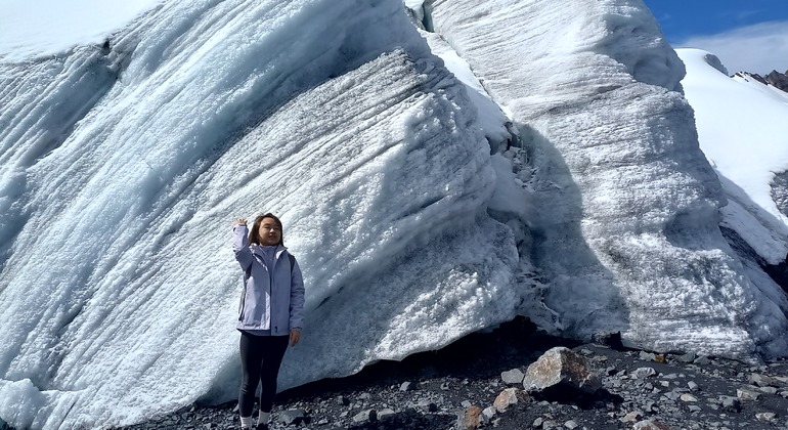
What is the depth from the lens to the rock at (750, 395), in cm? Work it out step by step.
Edge pixels: (736, 393), (760, 394)
Physical size across the view ≈ 23.1 cm
Size in the image = √((760 − 736)² + (394 − 393)²) = 24 px
Focal length ≈ 630 px
Distance = focal length × physical size ÷ size in the image = 630 × 23.1 ÷ 24 = 606.4 cm
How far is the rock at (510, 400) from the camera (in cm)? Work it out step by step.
Edge pixels: (493, 407), (525, 392)
Physical size across the view ≈ 32.6 cm
Size in the image = √((525 − 493)² + (407 − 392)²) = 35 px
Distance = focal length × physical size ÷ size in the image = 630 × 32.6 ÷ 35 = 586.8 cm
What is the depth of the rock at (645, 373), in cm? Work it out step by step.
Edge pixels: (631, 375), (655, 370)
Physical size across the view ≈ 25.8 cm
Size in the image = √((655 − 631)² + (375 − 370)²) = 25 px
Distance = focal length × physical size ÷ size in the image = 630 × 25.8 ÷ 25 = 650.2 cm
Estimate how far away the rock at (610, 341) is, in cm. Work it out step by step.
Edge pixels: (591, 341), (622, 338)
Physical size across the view ≈ 35.5 cm
Size in the image = √((622 − 591)² + (341 − 338)²) = 31 px
Distance = focal length × physical size ÷ size in the image = 630 × 35.5 ÷ 31 = 721.5 cm
